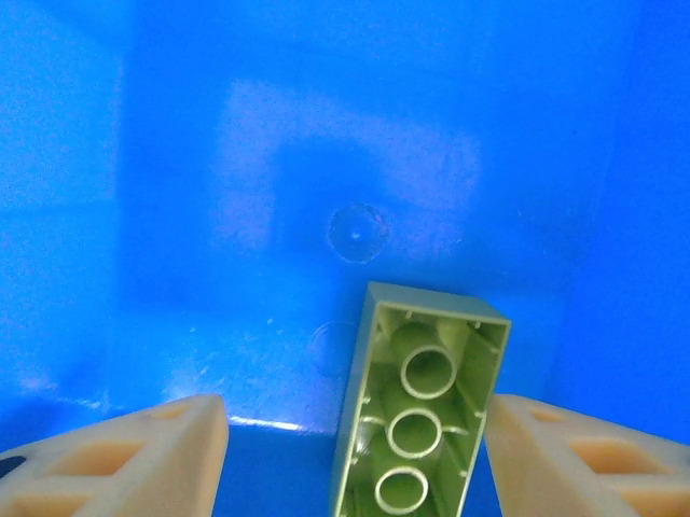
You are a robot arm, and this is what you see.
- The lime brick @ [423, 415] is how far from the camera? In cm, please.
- About 10.2 centimeters from the camera.
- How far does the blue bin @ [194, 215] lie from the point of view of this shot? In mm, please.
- Somewhere near 109 millimeters.
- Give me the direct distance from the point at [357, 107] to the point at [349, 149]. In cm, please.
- approx 1.1 centimeters
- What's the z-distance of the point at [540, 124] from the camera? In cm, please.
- It's 11.0 centimeters away.
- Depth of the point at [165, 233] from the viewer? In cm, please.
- It's 11.0 centimeters away.
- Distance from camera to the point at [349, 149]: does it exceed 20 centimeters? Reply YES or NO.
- NO.
